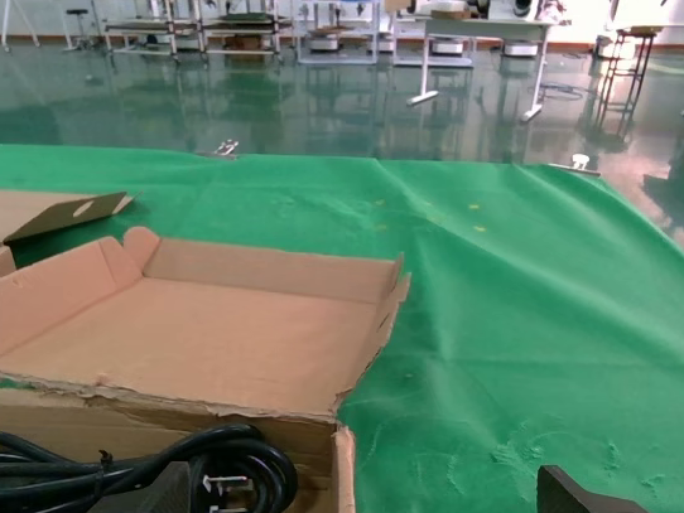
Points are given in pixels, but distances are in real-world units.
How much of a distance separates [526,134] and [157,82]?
310.2 centimetres

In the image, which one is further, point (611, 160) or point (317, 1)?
point (317, 1)

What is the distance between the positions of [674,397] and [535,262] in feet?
0.592

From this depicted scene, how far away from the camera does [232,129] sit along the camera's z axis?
10.698 feet

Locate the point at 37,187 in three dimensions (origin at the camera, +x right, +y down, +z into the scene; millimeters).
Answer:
(-402, -91, 655)

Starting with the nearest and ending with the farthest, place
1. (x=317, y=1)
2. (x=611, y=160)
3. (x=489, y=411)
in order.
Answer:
(x=489, y=411), (x=611, y=160), (x=317, y=1)

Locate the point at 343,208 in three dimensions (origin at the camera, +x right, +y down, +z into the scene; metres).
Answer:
(0.002, -0.056, 0.585)

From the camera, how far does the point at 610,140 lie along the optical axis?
292.3 cm

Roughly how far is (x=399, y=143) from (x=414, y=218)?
247.3cm

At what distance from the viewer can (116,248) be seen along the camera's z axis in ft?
1.429

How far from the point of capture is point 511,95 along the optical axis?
3.709 m

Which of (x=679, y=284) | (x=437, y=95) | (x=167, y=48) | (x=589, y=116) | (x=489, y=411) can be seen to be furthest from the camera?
(x=167, y=48)

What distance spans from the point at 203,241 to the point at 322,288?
135mm

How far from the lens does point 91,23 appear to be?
5334 millimetres

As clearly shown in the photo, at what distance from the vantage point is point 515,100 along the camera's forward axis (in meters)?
3.588

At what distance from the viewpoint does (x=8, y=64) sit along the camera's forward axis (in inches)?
193.98

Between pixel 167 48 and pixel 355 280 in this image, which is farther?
pixel 167 48

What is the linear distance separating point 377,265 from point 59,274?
25.3 centimetres

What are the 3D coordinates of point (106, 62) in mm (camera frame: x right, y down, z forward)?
(-2344, -1935, 4986)

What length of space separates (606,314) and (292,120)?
316.7 cm

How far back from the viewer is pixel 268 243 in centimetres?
51.4

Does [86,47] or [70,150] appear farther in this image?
[86,47]

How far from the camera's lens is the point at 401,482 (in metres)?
0.273
